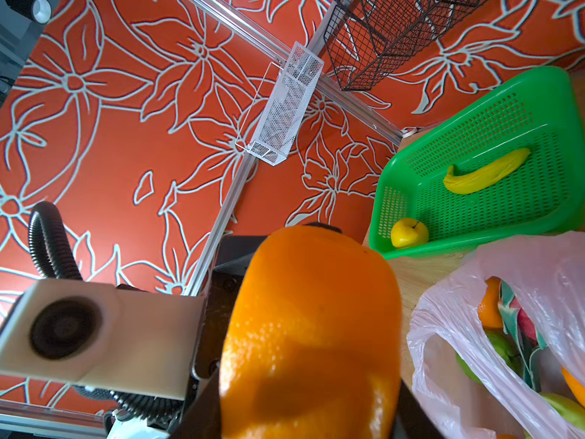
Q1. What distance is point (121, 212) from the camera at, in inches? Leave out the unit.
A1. 24.8

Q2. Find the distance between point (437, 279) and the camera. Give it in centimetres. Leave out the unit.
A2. 48.6

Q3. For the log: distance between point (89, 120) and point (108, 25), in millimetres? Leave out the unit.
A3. 218

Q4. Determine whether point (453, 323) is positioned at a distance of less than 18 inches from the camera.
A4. yep

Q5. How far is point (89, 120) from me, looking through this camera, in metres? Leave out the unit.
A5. 0.601

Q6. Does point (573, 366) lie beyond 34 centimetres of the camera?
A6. nope

